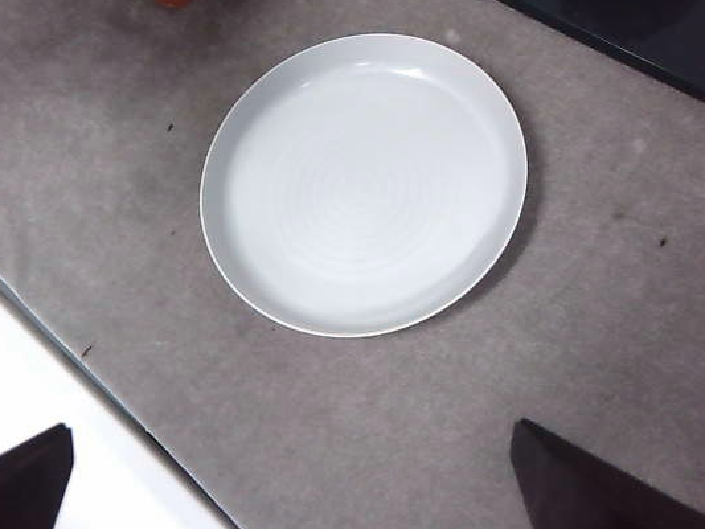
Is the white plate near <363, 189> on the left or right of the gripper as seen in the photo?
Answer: right
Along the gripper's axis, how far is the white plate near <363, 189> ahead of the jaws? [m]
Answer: around 0.246 m
